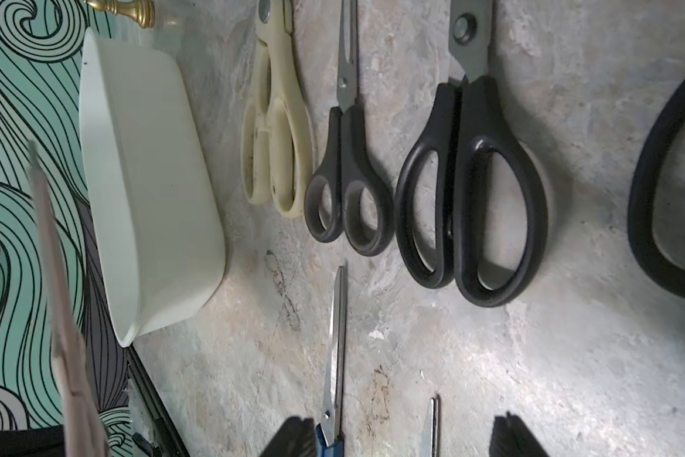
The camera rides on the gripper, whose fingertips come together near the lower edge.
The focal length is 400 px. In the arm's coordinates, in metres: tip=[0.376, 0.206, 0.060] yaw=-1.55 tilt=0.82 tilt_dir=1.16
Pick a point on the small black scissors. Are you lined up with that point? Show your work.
Small black scissors: at (344, 173)
Going straight down, the gripper lands at: (520, 347)
Gap right in the picture ≈ -0.090 m
Gap up in the picture ≈ 0.053 m
Picture right, in the arm's axes = (cos(yaw), sin(yaw)) = (cos(-1.55), sin(-1.55)) = (0.021, -1.000)
Picture up, in the arm's axes = (-sin(yaw), cos(yaw)) = (1.000, 0.021)
Move = gap right * picture right + gap up * picture up = -0.090 * (0.021, -1.000) + 0.053 * (1.000, 0.021) = (0.051, 0.091) m
Goal = tip + move = (0.376, 0.206) + (0.051, 0.091) = (0.427, 0.297) m
Length of the move = sqrt(0.051^2 + 0.091^2) = 0.104 m
Lined up (within 0.02 m)? 0.104 >= 0.02, so no
